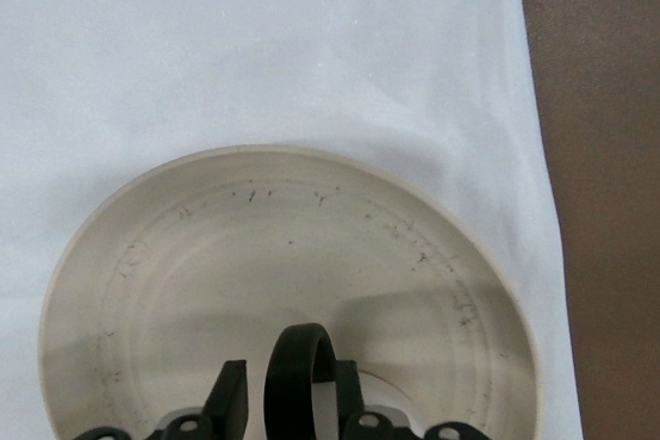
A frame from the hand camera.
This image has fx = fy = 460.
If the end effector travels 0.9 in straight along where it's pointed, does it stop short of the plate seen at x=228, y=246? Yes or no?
yes
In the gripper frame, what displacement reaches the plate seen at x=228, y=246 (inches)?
1.2 in to the left, then 1.6 in up, then 2.2 in forward
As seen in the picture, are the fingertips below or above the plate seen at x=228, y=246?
below
